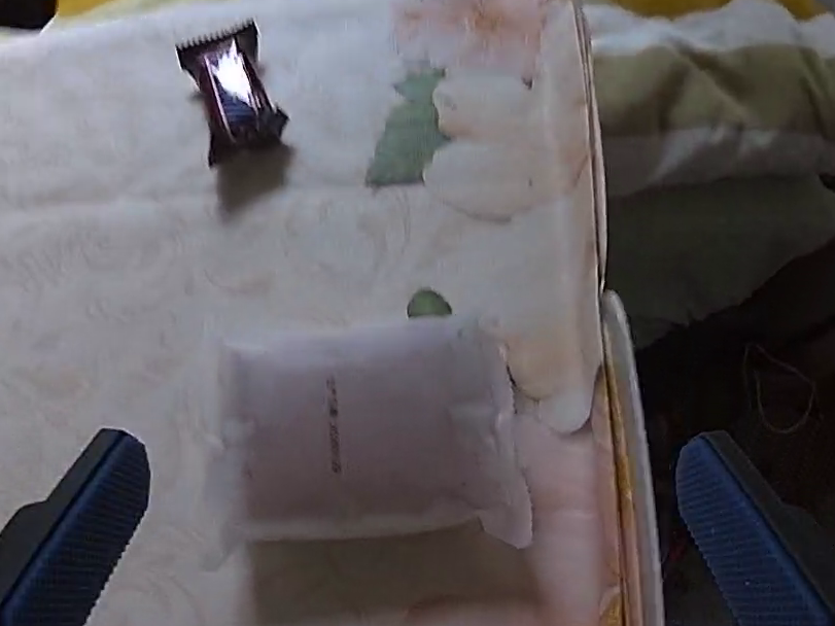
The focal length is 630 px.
> Width across the pale translucent snack pouch at pixel x=363, y=442, please. (in centimetres) Roughly is fine. Tell me briefly.
About 6 cm, judging by the image.
> I'd like the real length of the pale translucent snack pouch at pixel x=363, y=442, please. (in centimetres) Roughly is fine. Tell me briefly.
9 cm, roughly.
